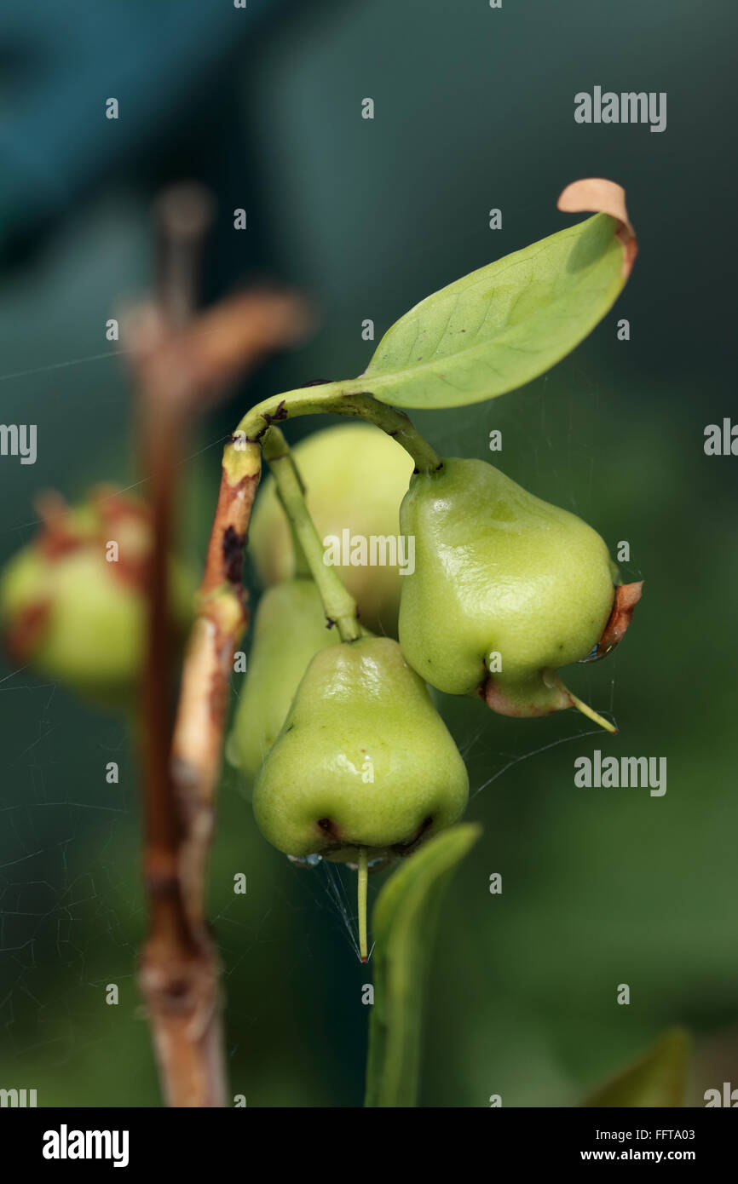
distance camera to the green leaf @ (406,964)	25.3cm.
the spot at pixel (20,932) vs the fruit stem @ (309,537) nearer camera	The fruit stem @ (309,537).
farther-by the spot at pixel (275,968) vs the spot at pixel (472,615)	11.7cm.
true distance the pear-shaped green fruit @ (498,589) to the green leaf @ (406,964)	5.9cm.
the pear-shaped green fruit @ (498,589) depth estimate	27.0cm.
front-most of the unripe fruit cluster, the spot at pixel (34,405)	The unripe fruit cluster.
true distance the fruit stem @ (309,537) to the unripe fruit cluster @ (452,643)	3.0cm.
